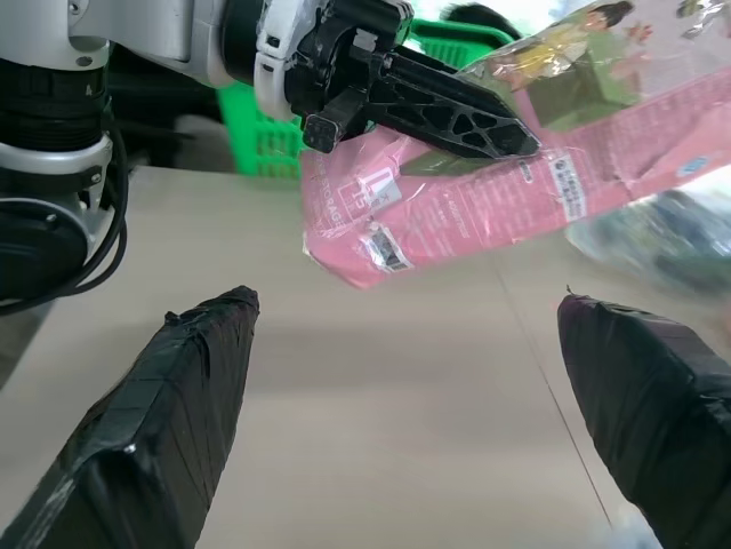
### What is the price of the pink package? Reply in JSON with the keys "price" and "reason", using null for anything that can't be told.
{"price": null, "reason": "The photo does not show what the package costs."}

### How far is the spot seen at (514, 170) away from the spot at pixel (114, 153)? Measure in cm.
22.4 cm

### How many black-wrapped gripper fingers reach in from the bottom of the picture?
Two fingers

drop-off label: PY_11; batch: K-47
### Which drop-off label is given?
PY_11

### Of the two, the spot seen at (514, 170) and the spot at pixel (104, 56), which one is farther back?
The spot at pixel (104, 56)

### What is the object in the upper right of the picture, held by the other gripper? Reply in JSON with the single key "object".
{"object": "pink plastic package"}

